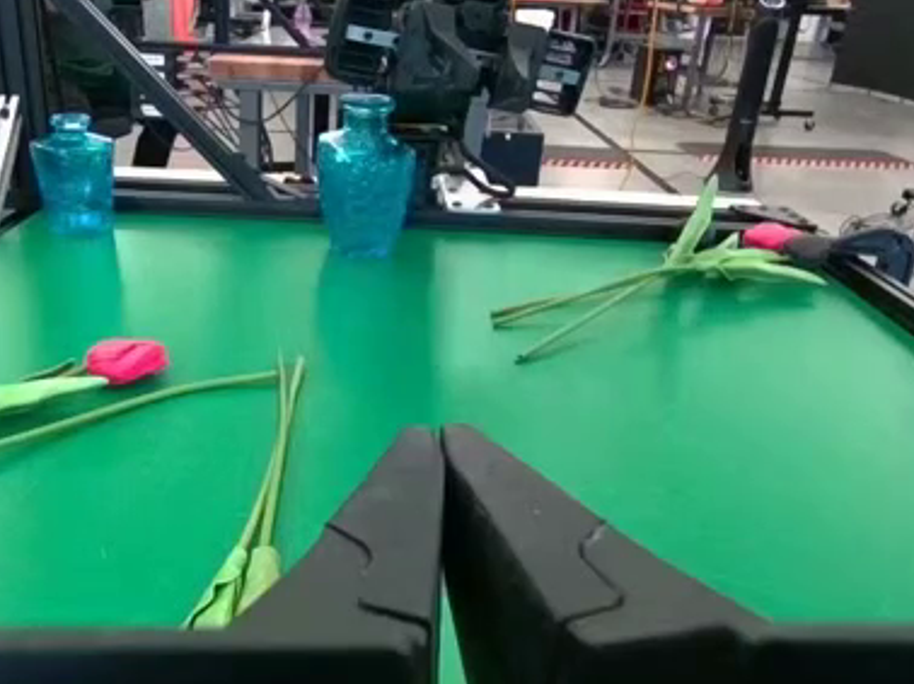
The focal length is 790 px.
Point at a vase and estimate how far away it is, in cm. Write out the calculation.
Pixel: (361, 155)
Edges: (320, 176), (412, 176)
Apparent span = 412 - 320 = 92 px
True span ≈ 7.5 cm
Distance from the camera = focal length · true span / apparent span = 790 · 7.5 / 92 = 64.4 cm
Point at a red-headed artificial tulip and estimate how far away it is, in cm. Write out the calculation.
Pixel: (124, 361)
Edges: (85, 362), (168, 362)
Apparent span = 168 - 85 = 83 px
True span ≈ 4.6 cm
Distance from the camera = focal length · true span / apparent span = 790 · 4.6 / 83 = 43.8 cm
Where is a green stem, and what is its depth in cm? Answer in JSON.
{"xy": [114, 409], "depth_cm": 42.5}
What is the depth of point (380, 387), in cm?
47.0
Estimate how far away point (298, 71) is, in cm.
199.1
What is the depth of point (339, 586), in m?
0.064
